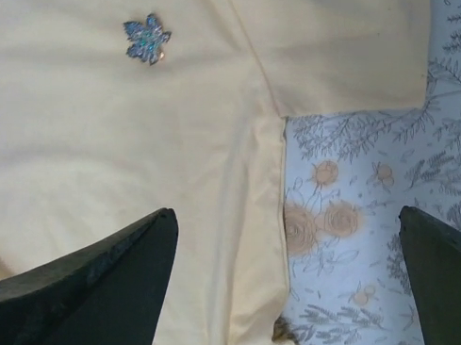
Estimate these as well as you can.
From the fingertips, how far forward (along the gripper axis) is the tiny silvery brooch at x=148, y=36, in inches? 8.6 in
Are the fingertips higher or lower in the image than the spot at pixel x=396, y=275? higher
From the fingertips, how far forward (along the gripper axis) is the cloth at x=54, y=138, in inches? 7.3 in
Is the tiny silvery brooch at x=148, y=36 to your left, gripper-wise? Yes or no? yes
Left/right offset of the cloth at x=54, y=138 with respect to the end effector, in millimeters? 223 mm to the left
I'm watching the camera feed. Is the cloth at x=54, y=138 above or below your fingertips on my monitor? above
